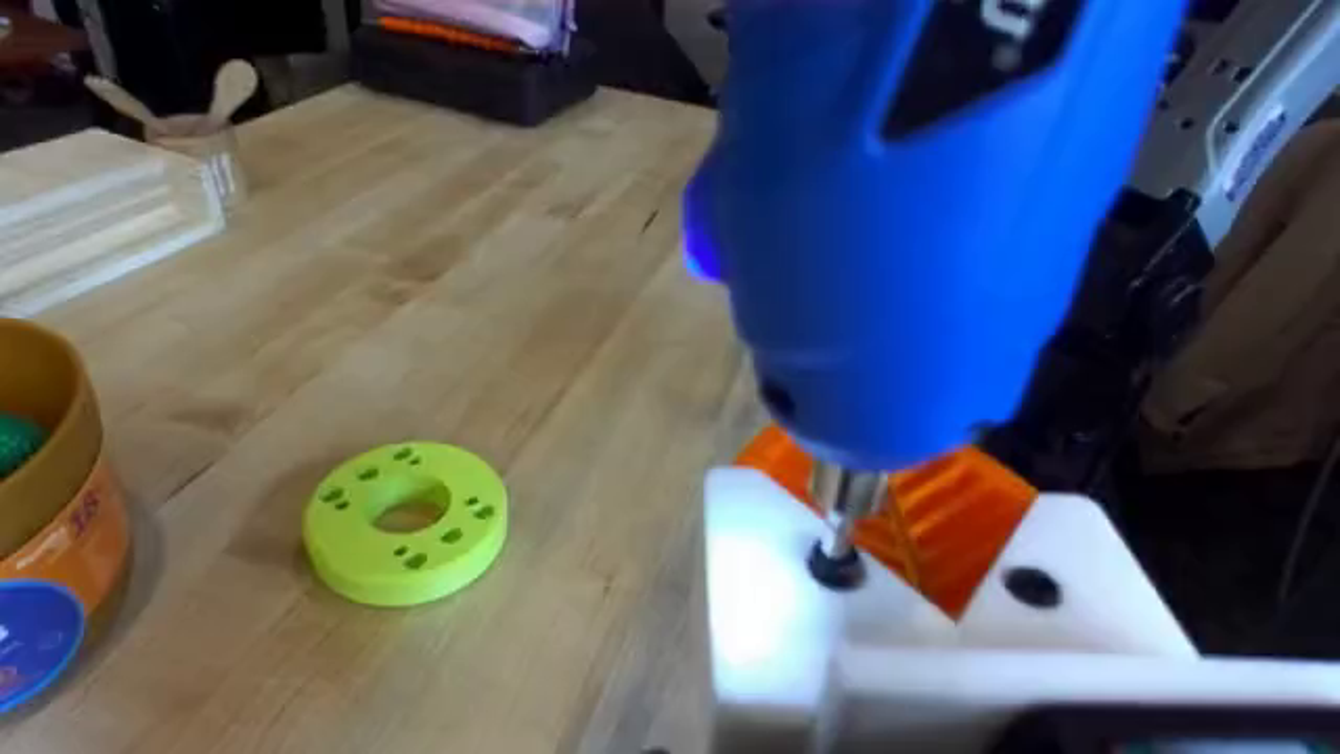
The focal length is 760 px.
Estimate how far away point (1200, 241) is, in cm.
38.3
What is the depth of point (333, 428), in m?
0.413
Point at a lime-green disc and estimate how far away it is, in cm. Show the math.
Location: (392, 568)
Edge pixels: (304, 523), (505, 523)
Span in pixels = 505 − 304 = 201 px
Actual span ≈ 8.7 cm
Depth = focal length × actual span / span in pixels = 760 × 8.7 / 201 = 32.9 cm
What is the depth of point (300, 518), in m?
0.360
